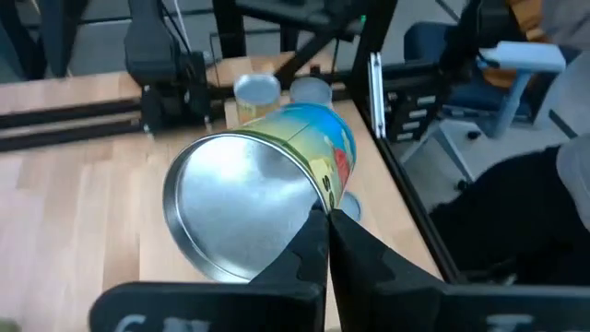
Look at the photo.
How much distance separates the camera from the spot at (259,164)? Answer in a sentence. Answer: It's 121 mm away.
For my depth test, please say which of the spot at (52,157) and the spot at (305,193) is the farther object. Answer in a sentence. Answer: The spot at (52,157) is more distant.
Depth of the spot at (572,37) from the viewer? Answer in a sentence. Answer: It's 936 mm away.
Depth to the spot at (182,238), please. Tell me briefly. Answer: Somewhere near 125 mm.
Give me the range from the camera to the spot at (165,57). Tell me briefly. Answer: About 438 mm.
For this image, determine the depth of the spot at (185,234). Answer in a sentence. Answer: The camera is 127 mm from the spot at (185,234).
